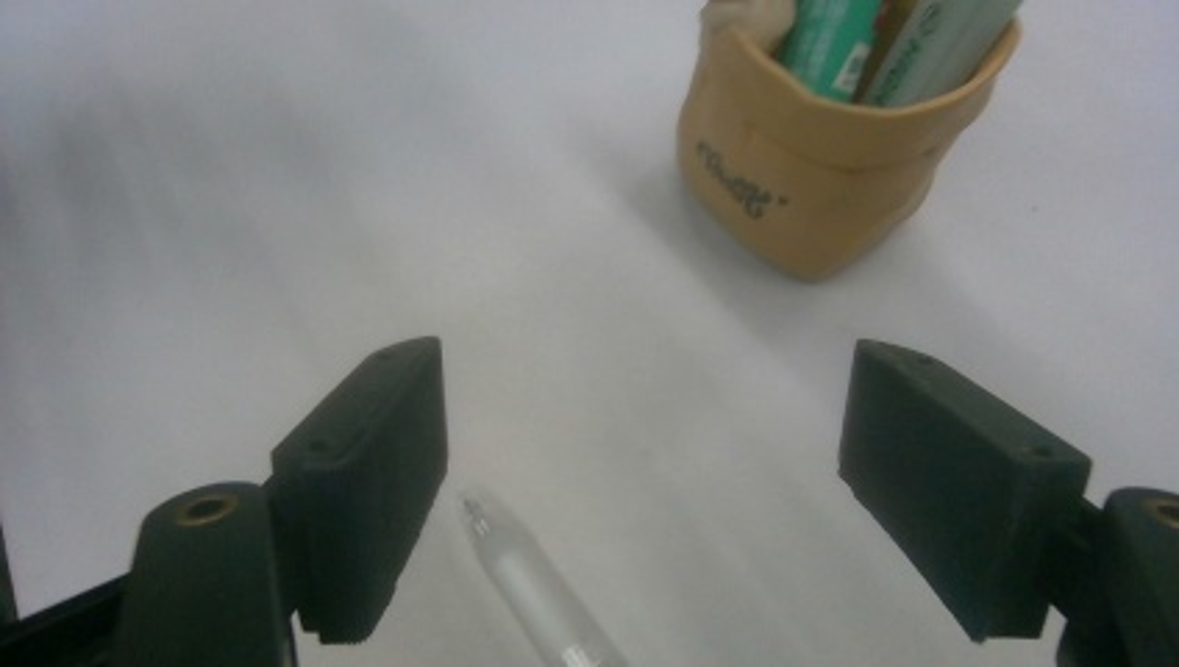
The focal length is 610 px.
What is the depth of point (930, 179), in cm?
18.3
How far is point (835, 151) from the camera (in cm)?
15.4
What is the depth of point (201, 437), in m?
0.21
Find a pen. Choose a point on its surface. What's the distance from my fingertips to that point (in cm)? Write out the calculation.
Where the fingertips would meet: pixel (636, 369), depth ~ 11.2 cm
Pen: pixel (557, 629), depth ~ 17.0 cm
Ahead = object depth - fingertip depth = 17.0 - 11.2 = 5.8 cm
Right of the fingertips ~ -1.8 cm
Down from the fingertips ~ 7.7 cm
Total distance = sqrt(ahead**2 + right**2 + down**2) = sqrt(5.8**2 + (-1.8)**2 + 7.7**2) = 9.8 cm
